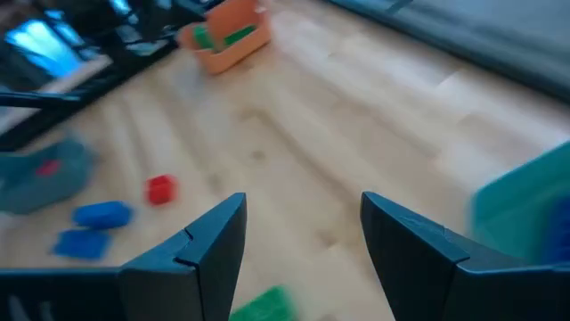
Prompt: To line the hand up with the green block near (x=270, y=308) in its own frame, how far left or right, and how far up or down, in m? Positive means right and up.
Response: [-0.023, -0.156]

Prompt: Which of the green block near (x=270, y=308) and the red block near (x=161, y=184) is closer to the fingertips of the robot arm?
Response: green block

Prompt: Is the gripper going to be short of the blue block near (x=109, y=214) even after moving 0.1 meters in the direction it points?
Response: Yes

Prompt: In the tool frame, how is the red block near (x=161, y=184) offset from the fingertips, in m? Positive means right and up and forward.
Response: [-0.170, -0.108, 0.246]

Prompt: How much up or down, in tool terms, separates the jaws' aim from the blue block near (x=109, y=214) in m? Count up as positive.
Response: -0.133

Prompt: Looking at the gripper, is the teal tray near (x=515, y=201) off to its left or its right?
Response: right

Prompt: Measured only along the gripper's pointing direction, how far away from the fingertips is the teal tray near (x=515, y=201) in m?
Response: 0.131

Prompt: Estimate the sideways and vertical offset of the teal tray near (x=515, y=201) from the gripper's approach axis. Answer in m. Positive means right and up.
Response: [0.195, -0.070]

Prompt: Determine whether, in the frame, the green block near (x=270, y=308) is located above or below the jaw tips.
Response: Below

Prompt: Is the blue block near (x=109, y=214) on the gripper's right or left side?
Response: left

